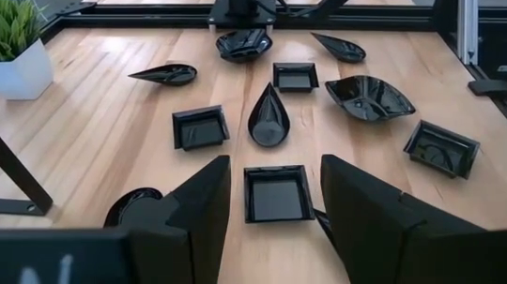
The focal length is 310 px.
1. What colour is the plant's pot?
White.
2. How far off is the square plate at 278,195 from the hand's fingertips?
0.20m
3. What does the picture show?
A gripper's view of small black dishes in various shapes laid out on a wooden table, with a potted plant at the side.
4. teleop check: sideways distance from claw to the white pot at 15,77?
Left: 0.32m
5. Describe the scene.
Several shiny black dishes, some square or rectangular, some teardrop-shaped and some rounded, are spread over a light wooden tabletop. A green plant in a white pot stands at the left, and dark frame bars run along the back. Two black gripper fingers reach in from the bottom.
